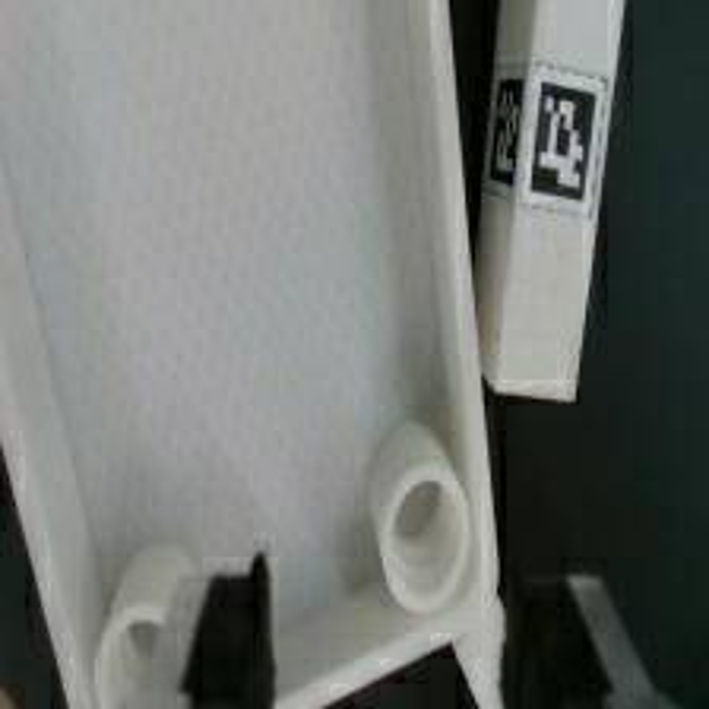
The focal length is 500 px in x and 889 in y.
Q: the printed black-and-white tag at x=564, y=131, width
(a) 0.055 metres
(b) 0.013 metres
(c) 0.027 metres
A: (c) 0.027 metres
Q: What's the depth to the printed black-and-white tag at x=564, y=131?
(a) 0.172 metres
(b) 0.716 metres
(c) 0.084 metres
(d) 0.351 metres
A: (a) 0.172 metres
